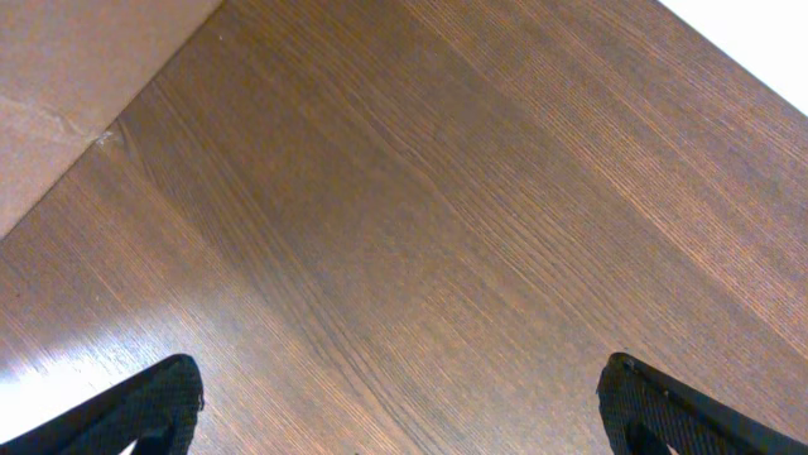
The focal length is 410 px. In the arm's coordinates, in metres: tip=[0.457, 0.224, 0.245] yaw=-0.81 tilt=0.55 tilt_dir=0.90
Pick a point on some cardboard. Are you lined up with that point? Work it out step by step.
Cardboard: at (85, 48)
Going straight down, the gripper lands at: (429, 294)
Gap right in the image ≈ -0.279 m
Gap up in the image ≈ 0.198 m
Image right, in the arm's axes = (cos(yaw), sin(yaw)) = (cos(-0.81), sin(-0.81)) = (0.689, -0.724)
Image up, in the arm's axes = (-sin(yaw), cos(yaw)) = (0.724, 0.689)
Move = gap right × image right + gap up × image up = -0.279 × (0.689, -0.724) + 0.198 × (0.724, 0.689) = (-0.049, 0.338) m
Target = tip + move = (0.457, 0.224) + (-0.049, 0.338) = (0.408, 0.562) m
Length of the move = √((-0.049)² + 0.338²) = 0.342 m
Lined up (within 0.02 m)? 0.342 ≥ 0.02, so no
